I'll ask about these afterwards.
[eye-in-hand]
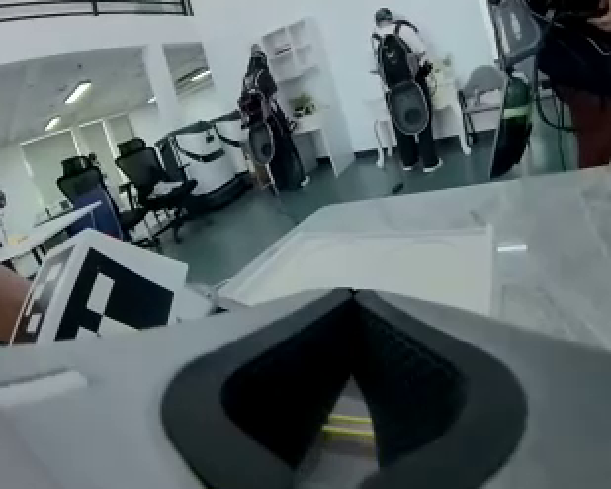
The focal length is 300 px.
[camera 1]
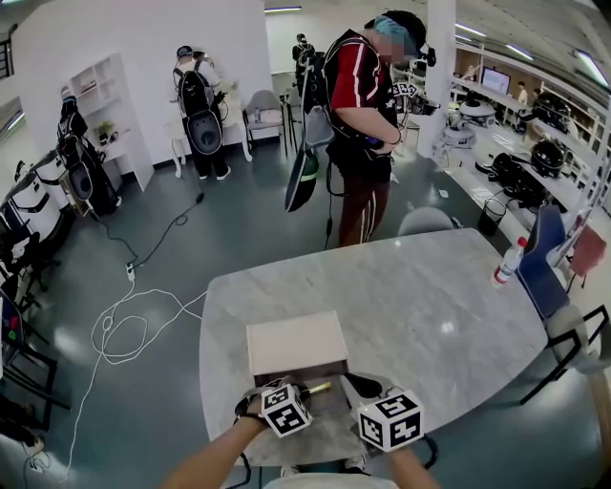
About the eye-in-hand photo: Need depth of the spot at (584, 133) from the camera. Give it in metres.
0.7
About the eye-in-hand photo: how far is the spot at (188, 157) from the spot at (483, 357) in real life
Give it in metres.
3.9
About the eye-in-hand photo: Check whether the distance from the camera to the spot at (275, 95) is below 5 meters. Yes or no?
yes
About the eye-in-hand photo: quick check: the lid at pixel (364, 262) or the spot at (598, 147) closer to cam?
lid at pixel (364, 262)
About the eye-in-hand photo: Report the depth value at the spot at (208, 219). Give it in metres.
3.5
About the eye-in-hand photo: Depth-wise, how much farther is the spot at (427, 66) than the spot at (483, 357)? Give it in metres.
2.2
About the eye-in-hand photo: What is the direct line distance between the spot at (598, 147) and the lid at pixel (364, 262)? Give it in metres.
1.0
